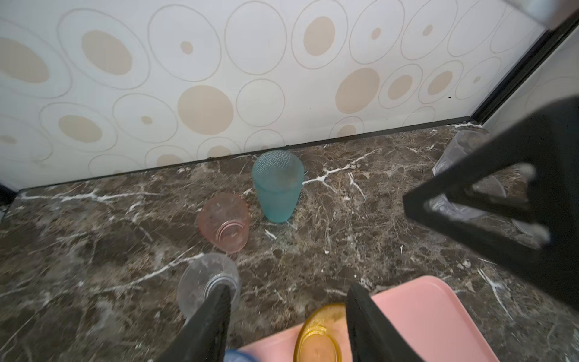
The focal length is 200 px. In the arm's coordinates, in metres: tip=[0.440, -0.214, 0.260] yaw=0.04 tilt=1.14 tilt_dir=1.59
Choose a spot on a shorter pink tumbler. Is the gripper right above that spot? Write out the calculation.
Shorter pink tumbler: at (224, 231)
Going straight down, the gripper lands at: (279, 335)
Gap right in the image: about -0.101 m
Gap up in the image: about 0.144 m
Image right, in the arm's axes = (cos(yaw), sin(yaw)) = (cos(0.04), sin(0.04)) = (0.999, 0.040)
Image up, in the arm's axes = (-sin(yaw), cos(yaw)) = (-0.040, 0.999)
Move = gap right * image right + gap up * image up = -0.101 * (0.999, 0.040) + 0.144 * (-0.040, 0.999) = (-0.107, 0.140) m
New position = tip + move = (0.440, -0.214) + (-0.107, 0.140) = (0.333, -0.074) m
Distance to move = sqrt((-0.107)^2 + 0.140^2) = 0.176 m
Lined up (within 0.02 m)? 0.176 >= 0.02, so no
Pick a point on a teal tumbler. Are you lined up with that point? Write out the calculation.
Teal tumbler: at (278, 167)
Going straight down, the gripper lands at: (279, 335)
Gap right in the image: about -0.005 m
Gap up in the image: about 0.201 m
Image right, in the arm's axes = (cos(yaw), sin(yaw)) = (cos(0.04), sin(0.04)) = (0.999, 0.040)
Image up, in the arm's axes = (-sin(yaw), cos(yaw)) = (-0.040, 0.999)
Move = gap right * image right + gap up * image up = -0.005 * (0.999, 0.040) + 0.201 * (-0.040, 0.999) = (-0.013, 0.201) m
New position = tip + move = (0.440, -0.214) + (-0.013, 0.201) = (0.427, -0.013) m
Distance to move = sqrt((-0.013)^2 + 0.201^2) = 0.201 m
Lined up (within 0.02 m)? 0.201 >= 0.02, so no
